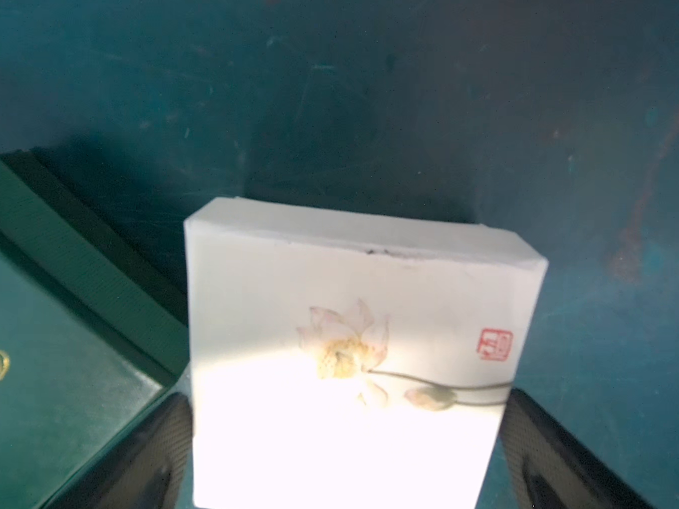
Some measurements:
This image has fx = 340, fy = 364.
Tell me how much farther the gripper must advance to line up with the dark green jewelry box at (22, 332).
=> Approximately 0.6cm.
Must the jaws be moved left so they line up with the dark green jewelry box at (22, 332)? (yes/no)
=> Yes.
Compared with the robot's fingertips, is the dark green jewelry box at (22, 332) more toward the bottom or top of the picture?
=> Top.
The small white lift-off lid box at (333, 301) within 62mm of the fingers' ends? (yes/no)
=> Yes.
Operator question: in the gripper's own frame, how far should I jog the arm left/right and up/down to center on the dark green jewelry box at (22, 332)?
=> Left by 8.5cm, then up by 2.4cm.
